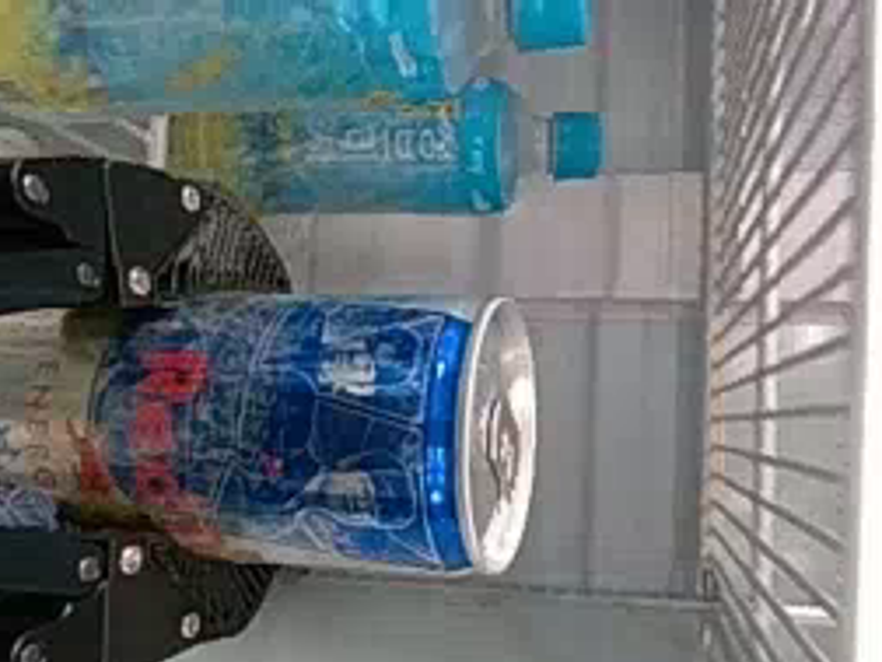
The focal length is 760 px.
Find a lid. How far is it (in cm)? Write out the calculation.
Position in the image: (495, 404)
Opposite edges: (497, 302), (497, 572)
Apparent size = 572 - 302 = 270 px
Real size: about 4.9 cm
Distance from the camera = focal length * real size / apparent size = 760 * 4.9 / 270 = 13.8 cm
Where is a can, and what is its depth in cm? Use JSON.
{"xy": [288, 429], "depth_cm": 12.7}
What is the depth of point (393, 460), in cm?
12.4
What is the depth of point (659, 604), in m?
0.45
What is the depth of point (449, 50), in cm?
23.7
